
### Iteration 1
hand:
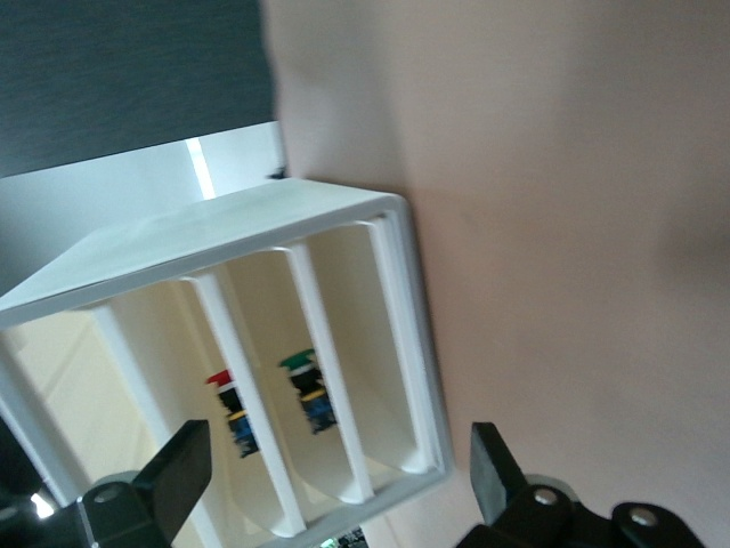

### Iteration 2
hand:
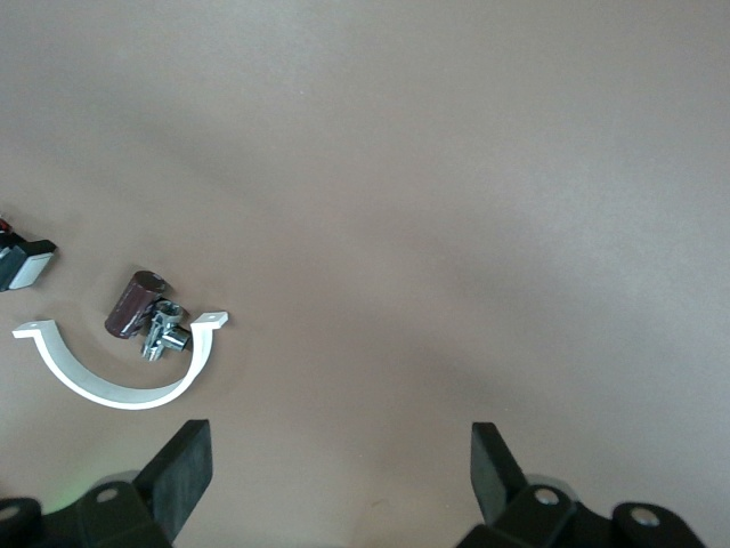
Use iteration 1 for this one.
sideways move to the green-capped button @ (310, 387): left by 47 millimeters
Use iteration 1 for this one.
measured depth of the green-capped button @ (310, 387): 428 millimeters
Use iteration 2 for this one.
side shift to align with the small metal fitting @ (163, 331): left by 179 millimeters
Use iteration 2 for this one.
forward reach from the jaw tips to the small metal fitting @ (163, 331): 242 millimeters
